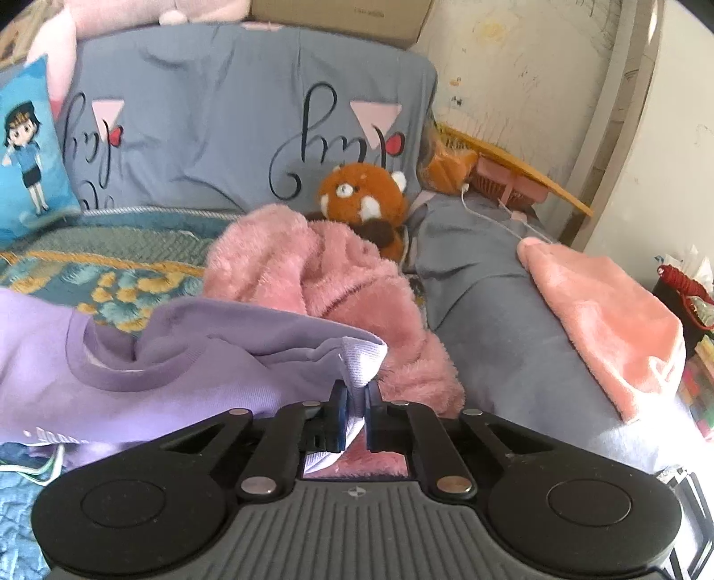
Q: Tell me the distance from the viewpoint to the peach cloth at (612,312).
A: 305 mm
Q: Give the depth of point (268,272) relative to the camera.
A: 326 mm
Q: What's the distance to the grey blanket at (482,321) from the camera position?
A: 360 mm
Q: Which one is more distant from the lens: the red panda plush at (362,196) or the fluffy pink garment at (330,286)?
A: the red panda plush
